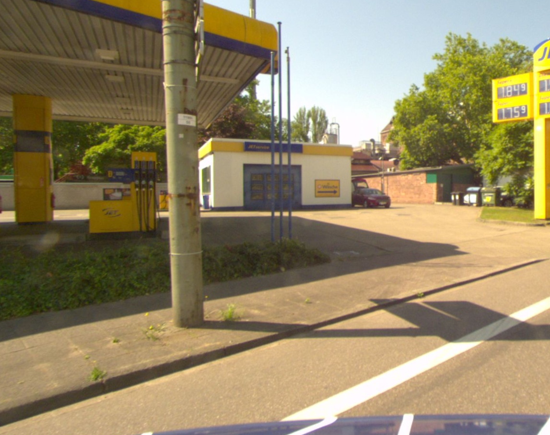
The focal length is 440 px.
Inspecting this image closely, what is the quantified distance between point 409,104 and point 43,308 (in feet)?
124

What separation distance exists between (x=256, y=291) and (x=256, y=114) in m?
47.9

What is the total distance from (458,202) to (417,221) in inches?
520

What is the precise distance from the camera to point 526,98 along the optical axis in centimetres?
1687

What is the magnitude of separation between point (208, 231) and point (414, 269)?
378 inches

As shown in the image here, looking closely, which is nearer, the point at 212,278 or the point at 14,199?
the point at 212,278

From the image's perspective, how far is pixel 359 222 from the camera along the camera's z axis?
814 inches

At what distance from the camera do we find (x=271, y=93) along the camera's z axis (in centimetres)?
897

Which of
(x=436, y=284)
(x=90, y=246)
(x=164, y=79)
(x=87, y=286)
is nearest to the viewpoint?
(x=164, y=79)

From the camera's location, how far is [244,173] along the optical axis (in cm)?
2948

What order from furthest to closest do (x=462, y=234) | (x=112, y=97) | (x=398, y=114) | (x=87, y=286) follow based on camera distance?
(x=398, y=114) > (x=112, y=97) > (x=462, y=234) > (x=87, y=286)

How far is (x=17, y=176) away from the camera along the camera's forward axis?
18960 millimetres

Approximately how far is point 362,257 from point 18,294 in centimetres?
643

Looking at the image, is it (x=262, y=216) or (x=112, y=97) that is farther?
(x=262, y=216)

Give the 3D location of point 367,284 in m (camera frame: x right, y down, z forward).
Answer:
(1.67, 1.19, 7.57)

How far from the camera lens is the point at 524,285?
705 cm

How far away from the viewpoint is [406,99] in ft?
130

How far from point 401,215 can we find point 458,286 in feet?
54.6

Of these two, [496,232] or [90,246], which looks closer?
[90,246]

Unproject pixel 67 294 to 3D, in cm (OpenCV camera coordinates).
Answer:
(-248, 97, 682)

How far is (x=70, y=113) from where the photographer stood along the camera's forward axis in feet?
73.4

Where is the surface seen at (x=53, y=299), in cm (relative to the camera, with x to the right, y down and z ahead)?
(-263, 103, 683)

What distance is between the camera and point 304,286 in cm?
775
